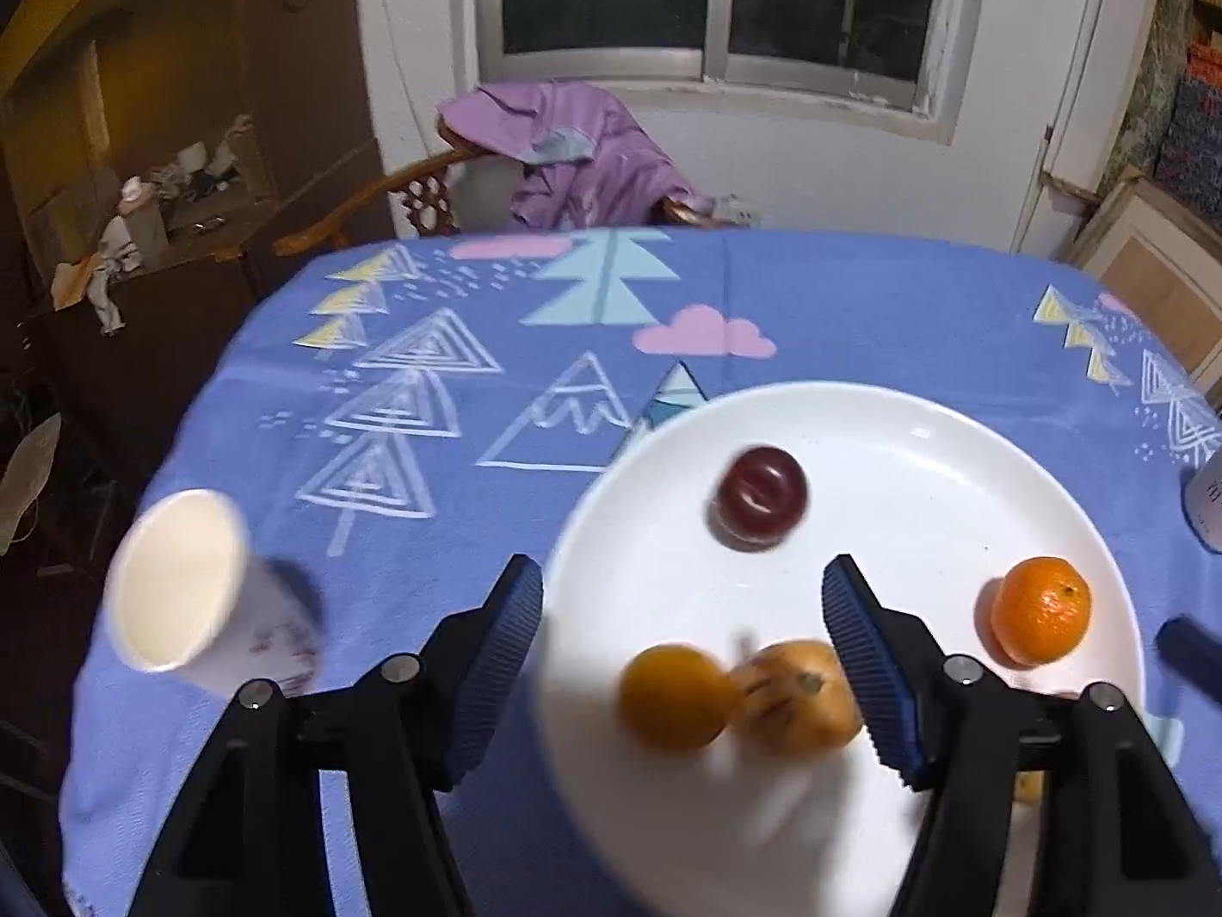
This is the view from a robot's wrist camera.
- I'm about to grab the small red tomato @ <762, 492>. How wide is it (cm)?
- Around 3.5cm across.
- Give me the direct distance from the small red tomato @ <762, 492> to the big orange @ <1039, 613>. I need it in cm.
- roughly 12.6cm
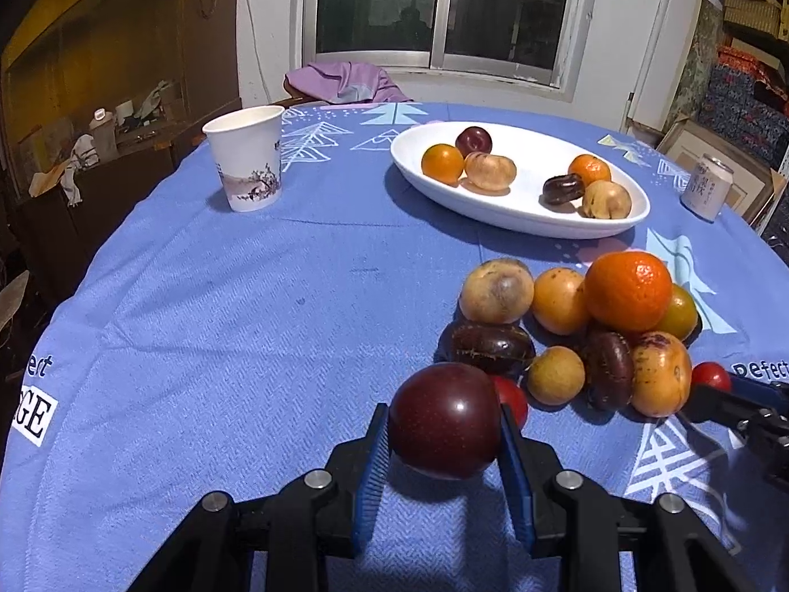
- I'm about to grab the dark brown fruit @ <445, 411>. How wide is it (cm)?
- Around 3.6cm across.
- Give me the direct distance from the small red tomato @ <508, 393> to the white plate @ <539, 155>. I need it in cm.
- roughly 35.6cm
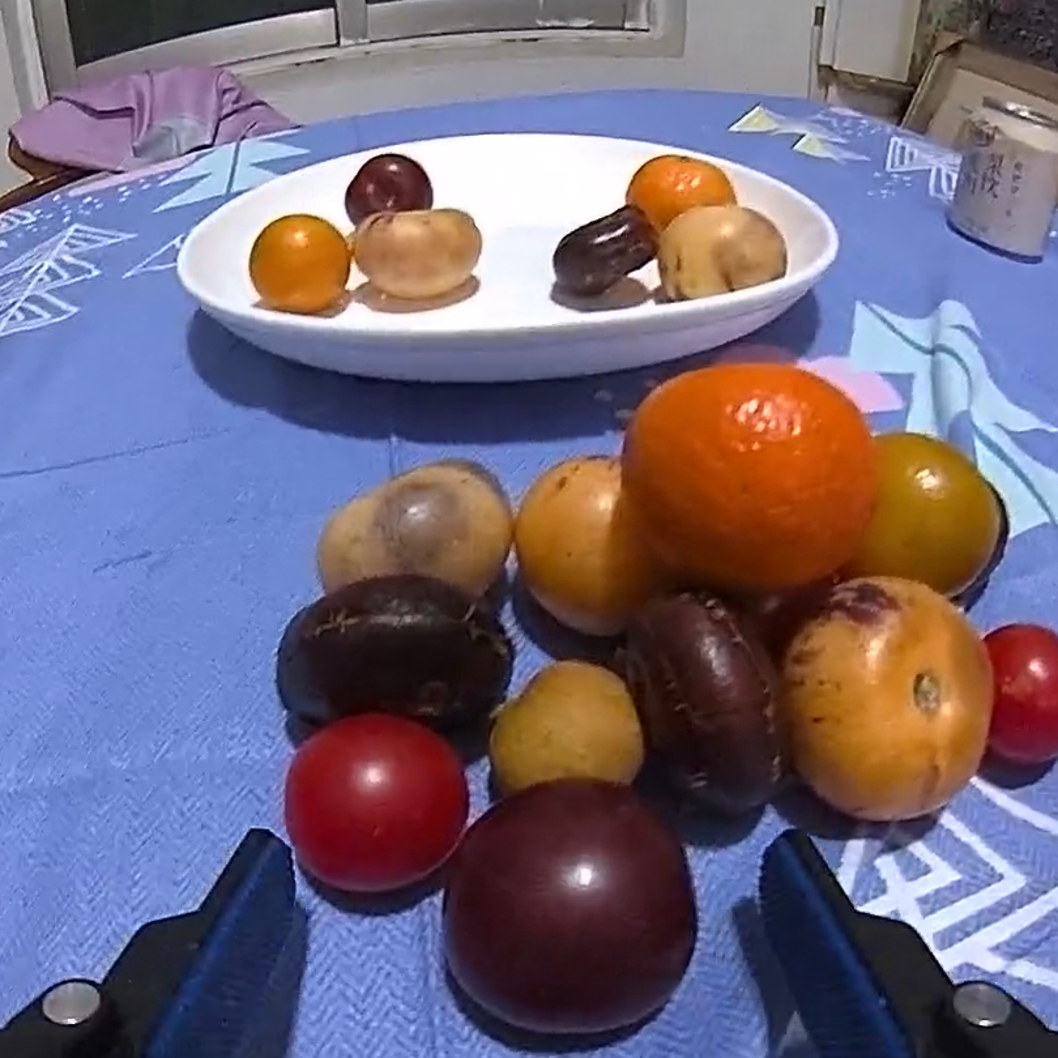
- Give me the direct distance from the white oval dish @ <524, 190> to the small red tomato @ <372, 797>. I need it in cm.
- roughly 34.8cm
